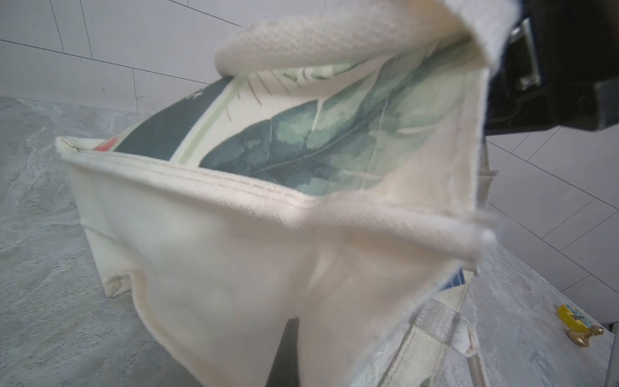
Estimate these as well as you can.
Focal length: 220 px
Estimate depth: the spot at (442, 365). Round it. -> 24 centimeters
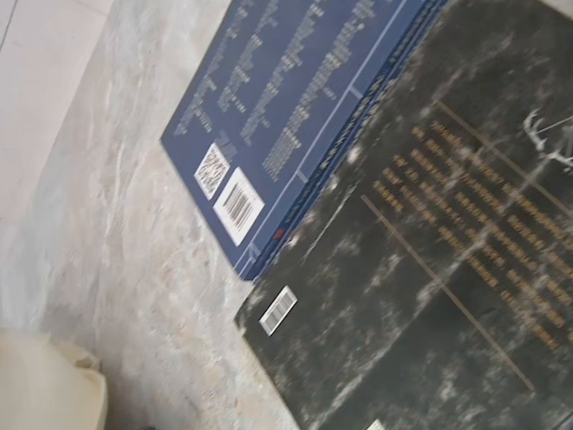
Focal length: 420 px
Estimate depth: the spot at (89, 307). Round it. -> 45 centimeters
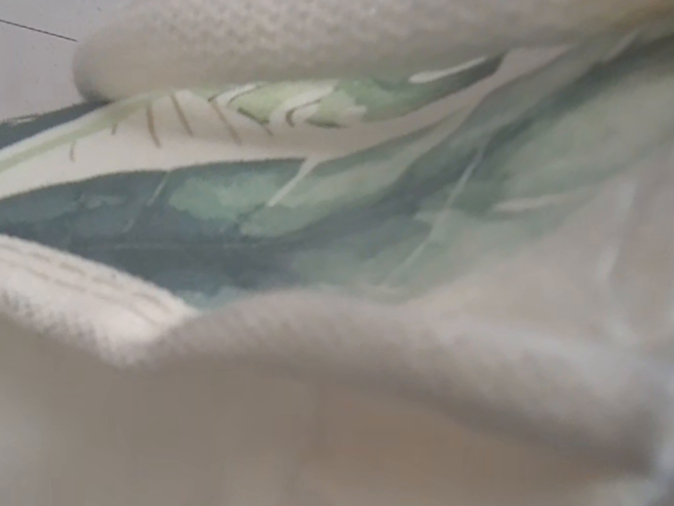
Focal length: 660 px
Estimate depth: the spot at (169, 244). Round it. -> 10 centimeters
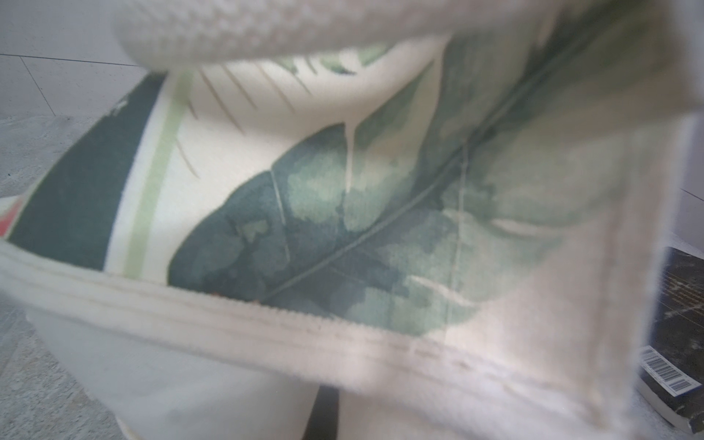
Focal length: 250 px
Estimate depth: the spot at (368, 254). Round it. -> 7 centimeters
